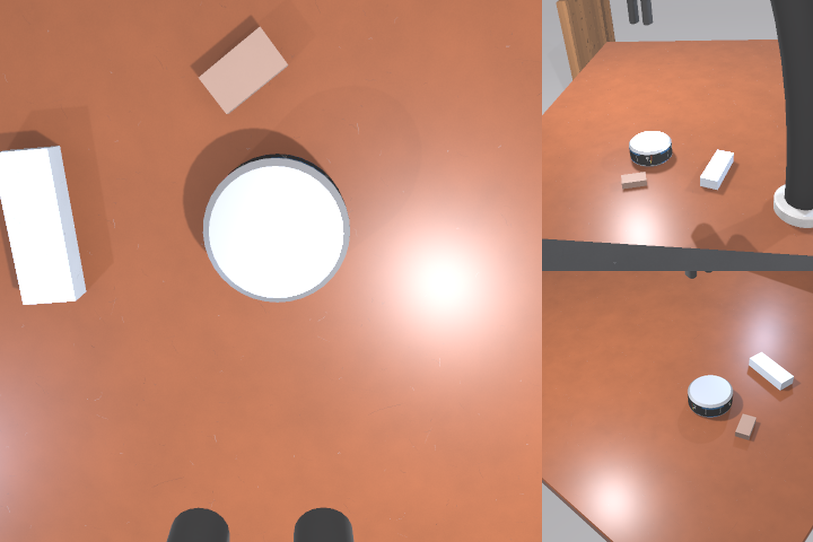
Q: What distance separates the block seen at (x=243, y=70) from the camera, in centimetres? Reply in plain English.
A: Looks like 35.4cm.
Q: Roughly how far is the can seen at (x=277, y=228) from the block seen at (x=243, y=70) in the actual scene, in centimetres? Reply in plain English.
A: Around 9.2cm, point to point.
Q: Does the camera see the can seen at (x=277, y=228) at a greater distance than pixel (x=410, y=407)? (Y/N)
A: N.
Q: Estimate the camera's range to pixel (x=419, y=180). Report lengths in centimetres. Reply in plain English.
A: Estimated at 37.8cm.
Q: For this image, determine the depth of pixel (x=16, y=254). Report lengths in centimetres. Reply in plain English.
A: Depth: 38.4cm.
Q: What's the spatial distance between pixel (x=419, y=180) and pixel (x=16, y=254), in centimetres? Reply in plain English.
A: approx 24.9cm
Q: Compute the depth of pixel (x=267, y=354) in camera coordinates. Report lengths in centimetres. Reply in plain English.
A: I'd estimate 41.4cm.
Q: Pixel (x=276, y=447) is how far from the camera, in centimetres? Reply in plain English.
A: 43.2cm or so.
